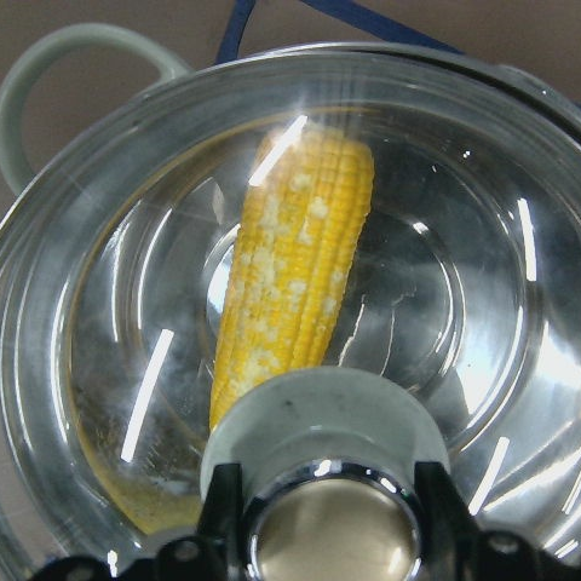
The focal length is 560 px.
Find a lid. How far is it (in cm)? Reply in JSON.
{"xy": [507, 287], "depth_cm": 26.3}
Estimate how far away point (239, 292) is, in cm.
23.6
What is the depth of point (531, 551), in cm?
10.8
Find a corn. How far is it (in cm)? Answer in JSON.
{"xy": [305, 208], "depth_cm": 21.7}
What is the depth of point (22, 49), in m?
0.29
